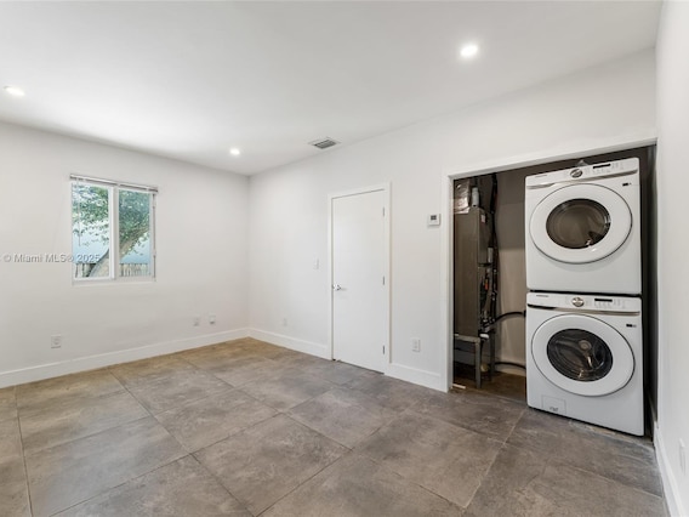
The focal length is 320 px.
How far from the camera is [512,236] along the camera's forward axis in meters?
3.73

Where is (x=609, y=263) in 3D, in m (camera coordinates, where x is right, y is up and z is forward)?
(1.87, -0.04, 2.33)

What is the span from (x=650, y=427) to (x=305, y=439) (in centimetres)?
246

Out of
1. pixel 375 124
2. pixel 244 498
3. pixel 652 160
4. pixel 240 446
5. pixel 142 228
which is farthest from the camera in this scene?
pixel 142 228

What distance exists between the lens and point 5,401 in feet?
8.86

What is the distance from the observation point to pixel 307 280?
433cm

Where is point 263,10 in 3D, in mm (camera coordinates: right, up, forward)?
(-458, 1394, 1765)

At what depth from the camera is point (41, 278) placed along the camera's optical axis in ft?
10.6

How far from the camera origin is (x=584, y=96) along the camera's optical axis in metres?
2.41

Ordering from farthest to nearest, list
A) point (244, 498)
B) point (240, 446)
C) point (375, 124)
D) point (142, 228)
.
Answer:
1. point (142, 228)
2. point (375, 124)
3. point (240, 446)
4. point (244, 498)

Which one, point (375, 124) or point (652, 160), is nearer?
point (652, 160)

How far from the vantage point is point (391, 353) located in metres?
3.45

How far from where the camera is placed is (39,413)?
98.4 inches

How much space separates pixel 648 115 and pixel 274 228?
404 centimetres

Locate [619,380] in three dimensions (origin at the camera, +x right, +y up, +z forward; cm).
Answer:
(187, -83, 225)

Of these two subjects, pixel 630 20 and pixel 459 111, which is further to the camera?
pixel 459 111

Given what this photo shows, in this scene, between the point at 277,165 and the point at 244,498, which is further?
the point at 277,165

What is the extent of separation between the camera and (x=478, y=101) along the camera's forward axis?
2831mm

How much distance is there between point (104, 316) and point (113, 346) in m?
0.38

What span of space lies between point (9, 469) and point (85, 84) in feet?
8.80

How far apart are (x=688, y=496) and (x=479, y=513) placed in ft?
2.65

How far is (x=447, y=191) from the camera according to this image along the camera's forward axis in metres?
3.04

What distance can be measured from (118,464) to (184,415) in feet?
2.08
